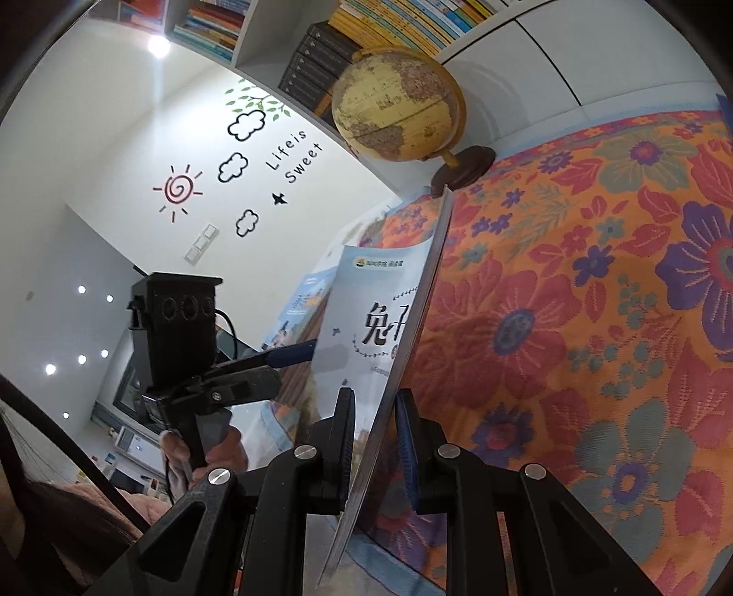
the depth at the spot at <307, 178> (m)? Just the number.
1.70

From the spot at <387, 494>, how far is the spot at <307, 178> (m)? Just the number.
1.94

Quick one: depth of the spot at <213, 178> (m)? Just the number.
1.37

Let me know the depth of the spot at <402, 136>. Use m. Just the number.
0.32

